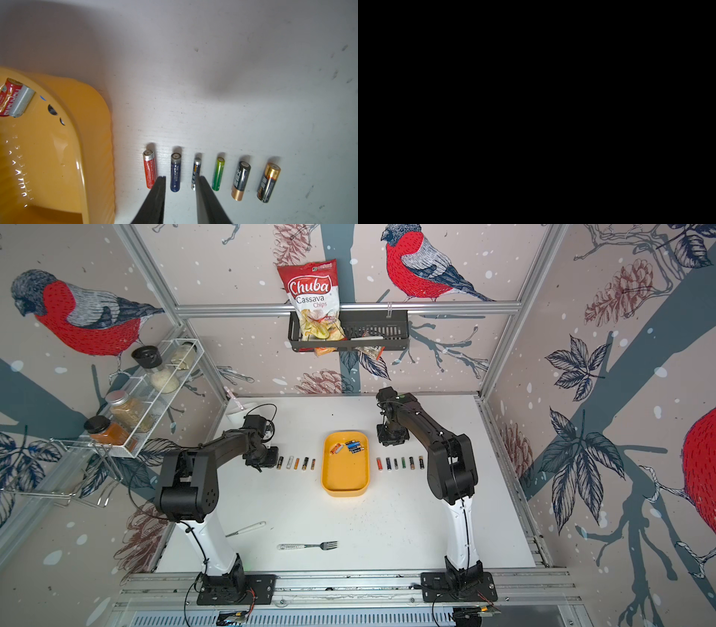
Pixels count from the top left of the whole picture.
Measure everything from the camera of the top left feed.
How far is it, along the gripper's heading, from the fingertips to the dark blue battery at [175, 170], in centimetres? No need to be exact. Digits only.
5
